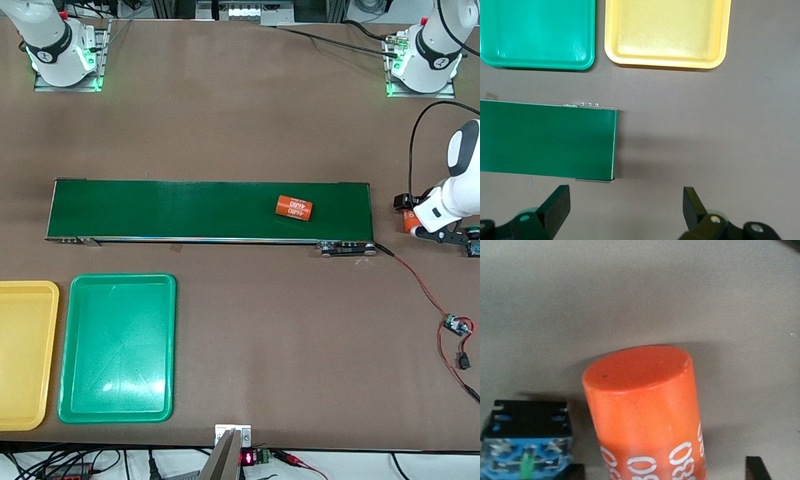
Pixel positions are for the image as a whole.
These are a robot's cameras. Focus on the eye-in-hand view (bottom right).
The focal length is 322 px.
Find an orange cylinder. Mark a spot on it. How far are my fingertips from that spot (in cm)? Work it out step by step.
Where the fingertips would meet: pixel (665, 468), depth ≈ 16.4 cm
Orange cylinder: pixel (649, 443), depth ≈ 12.5 cm
Forward = object depth − fingertip depth = 12.5 − 16.4 = -3.9 cm
Right of the fingertips ≈ -0.4 cm
Down from the fingertips ≈ -2.5 cm
Total distance = √(forward² + right² + down²) = √((-3.9)² + (-0.4)² + (-2.5)²) = 4.6 cm
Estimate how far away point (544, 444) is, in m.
0.142
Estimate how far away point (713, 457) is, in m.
0.185
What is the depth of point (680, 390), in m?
0.126
